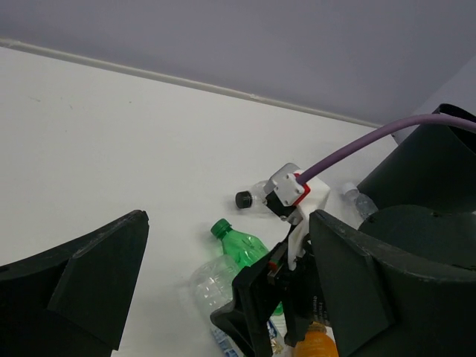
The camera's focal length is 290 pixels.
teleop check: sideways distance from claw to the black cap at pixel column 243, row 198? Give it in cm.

right: 1.3 centimetres

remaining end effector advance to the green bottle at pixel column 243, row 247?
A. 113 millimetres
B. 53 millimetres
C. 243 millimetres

A.

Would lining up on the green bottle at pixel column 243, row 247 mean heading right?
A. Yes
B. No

A.

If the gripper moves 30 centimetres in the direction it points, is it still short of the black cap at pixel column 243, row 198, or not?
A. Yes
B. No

B.

